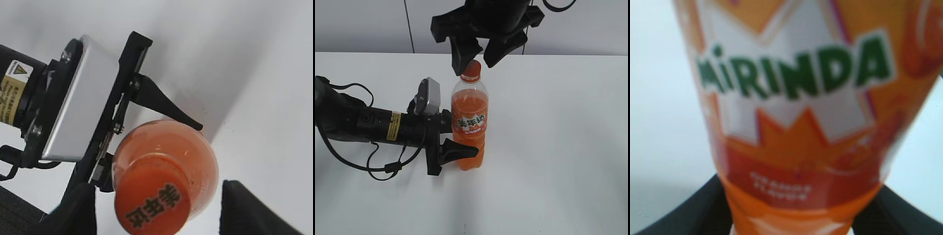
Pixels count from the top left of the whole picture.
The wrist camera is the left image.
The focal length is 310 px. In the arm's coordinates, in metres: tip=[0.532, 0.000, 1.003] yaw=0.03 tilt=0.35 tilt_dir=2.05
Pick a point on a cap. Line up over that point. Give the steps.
Cap: pixel (153, 200)
Going straight down, the gripper lands at: (159, 206)
Gap right in the image ≈ -0.001 m
Gap up in the image ≈ 0.005 m
Image right, in the arm's axes = (cos(yaw), sin(yaw)) = (cos(0.03), sin(0.03)) = (1.000, 0.030)
Image up, in the arm's axes = (-sin(yaw), cos(yaw)) = (-0.030, 1.000)
Move = gap right * image right + gap up * image up = -0.001 * (1.000, 0.030) + 0.005 * (-0.030, 1.000) = (-0.001, 0.005) m
Goal = tip + move = (0.532, 0.000) + (-0.001, 0.005) = (0.531, 0.005) m
Distance to move = sqrt((-0.001)^2 + 0.005^2) = 0.005 m
Lined up before moving (within 0.02 m)? 0.005 < 0.02, so yes
